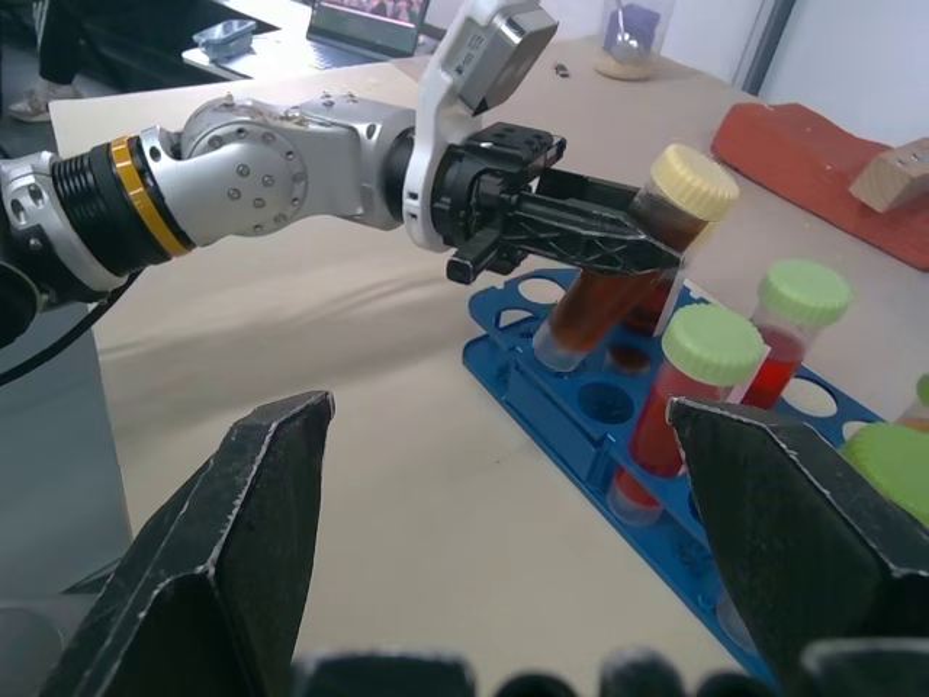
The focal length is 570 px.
Looking through the camera, the green cap at pixel (711, 341) is about 8 inches away.
